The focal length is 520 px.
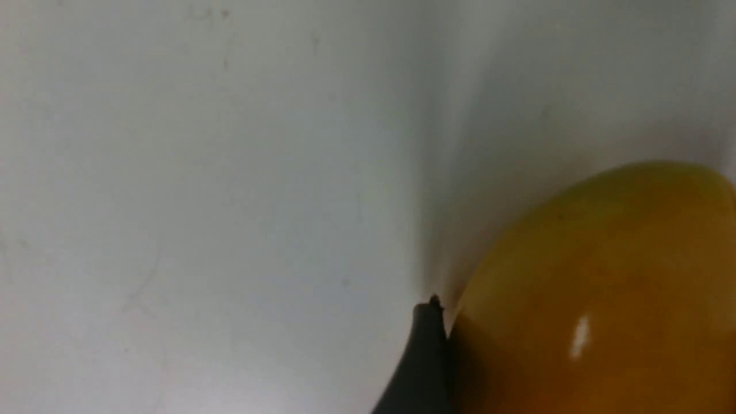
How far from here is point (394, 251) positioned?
126 millimetres

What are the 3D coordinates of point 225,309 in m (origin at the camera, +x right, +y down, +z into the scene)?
(-0.036, 0.022, 0.122)

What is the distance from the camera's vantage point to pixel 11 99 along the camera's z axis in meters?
0.096

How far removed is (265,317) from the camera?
125 millimetres

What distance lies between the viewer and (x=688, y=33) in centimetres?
12.1

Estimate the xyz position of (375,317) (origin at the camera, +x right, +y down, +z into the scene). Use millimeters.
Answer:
(-1, 26, 132)

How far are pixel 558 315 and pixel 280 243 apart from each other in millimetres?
61

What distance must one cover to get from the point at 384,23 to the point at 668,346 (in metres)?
0.084

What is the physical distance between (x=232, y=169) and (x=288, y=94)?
0.065 ft

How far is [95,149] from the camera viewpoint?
4.02 inches

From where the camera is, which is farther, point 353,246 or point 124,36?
point 353,246

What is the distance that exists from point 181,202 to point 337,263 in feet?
0.123

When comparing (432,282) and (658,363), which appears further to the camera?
(432,282)

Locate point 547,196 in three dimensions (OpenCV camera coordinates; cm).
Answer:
(4.2, -0.5, 12.9)

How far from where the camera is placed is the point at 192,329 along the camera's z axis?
0.122 meters

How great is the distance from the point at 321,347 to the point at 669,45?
0.360 ft

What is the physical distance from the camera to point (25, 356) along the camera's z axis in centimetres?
11.6

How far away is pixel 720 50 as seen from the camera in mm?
125

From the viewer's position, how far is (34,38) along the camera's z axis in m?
0.093
